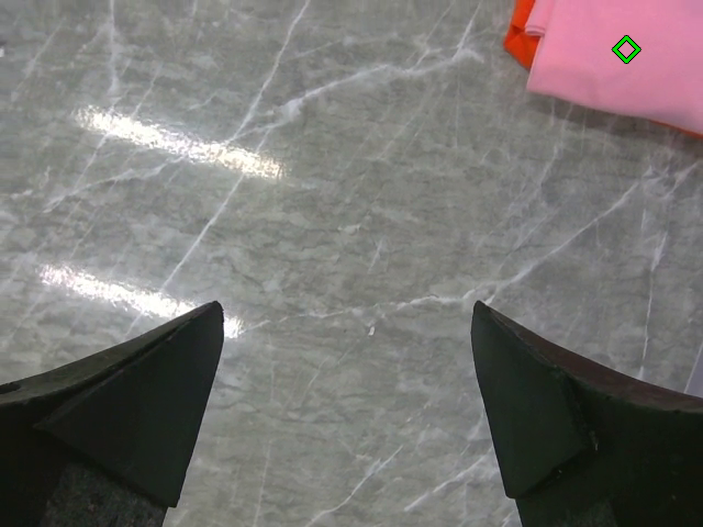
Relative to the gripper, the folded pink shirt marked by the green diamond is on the right.
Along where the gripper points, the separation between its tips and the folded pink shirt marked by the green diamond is one hundred ninety-nine millimetres.
